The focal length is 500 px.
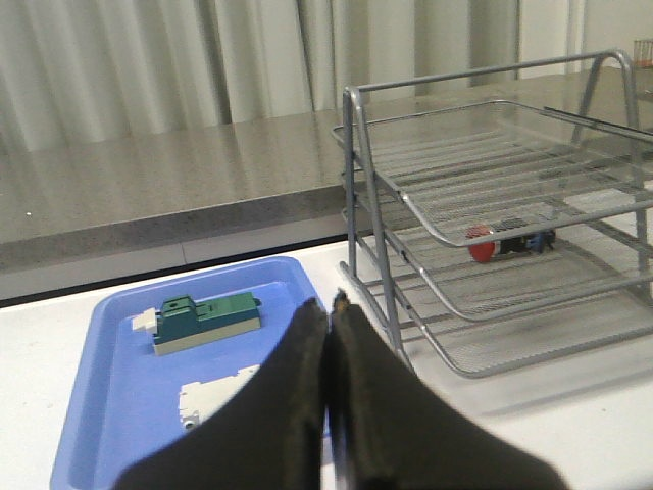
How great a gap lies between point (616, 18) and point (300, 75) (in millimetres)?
892

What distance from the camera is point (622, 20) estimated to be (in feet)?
4.58

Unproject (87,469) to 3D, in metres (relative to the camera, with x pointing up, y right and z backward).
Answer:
(-0.203, -0.198, -0.416)

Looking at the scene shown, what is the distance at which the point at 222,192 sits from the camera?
30.69 inches

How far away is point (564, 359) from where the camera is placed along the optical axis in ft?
1.59

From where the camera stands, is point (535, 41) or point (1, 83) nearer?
point (1, 83)

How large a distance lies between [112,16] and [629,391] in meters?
1.22

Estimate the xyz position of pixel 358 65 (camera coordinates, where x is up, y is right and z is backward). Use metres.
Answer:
(0.417, 0.083, -1.336)

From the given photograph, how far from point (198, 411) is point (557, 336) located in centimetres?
35.4

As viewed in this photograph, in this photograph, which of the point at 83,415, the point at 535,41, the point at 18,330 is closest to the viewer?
the point at 83,415

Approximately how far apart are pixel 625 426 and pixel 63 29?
4.120 ft

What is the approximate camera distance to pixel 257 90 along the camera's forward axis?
1307 mm

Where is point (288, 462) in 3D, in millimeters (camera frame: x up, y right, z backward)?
(-30, -5, -63)

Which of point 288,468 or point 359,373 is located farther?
point 359,373

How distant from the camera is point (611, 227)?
1.820 ft

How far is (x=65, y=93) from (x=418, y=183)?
1.02 meters

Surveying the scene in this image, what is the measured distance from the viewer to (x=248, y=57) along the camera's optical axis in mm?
1266

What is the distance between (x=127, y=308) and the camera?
641 mm

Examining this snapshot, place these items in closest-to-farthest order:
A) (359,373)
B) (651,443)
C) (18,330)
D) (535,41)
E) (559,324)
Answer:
(359,373) → (651,443) → (559,324) → (18,330) → (535,41)

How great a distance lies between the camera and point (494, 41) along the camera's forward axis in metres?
1.36

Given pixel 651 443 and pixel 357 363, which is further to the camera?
pixel 651 443

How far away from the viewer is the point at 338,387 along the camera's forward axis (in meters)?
0.10

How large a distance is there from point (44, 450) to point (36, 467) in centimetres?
1.9
